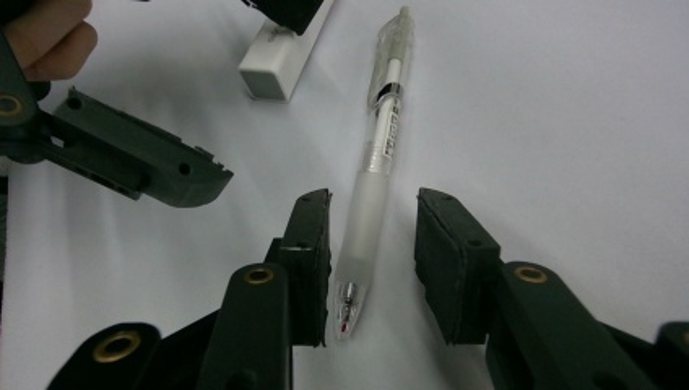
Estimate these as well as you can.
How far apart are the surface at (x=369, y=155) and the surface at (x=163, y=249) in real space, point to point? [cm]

about 8.7 cm

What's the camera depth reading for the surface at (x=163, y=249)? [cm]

about 13.6 cm

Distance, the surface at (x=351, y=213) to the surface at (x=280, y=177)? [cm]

about 3.6 cm

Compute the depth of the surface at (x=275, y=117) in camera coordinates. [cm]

about 15.9 cm

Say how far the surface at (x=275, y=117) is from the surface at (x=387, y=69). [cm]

about 5.3 cm

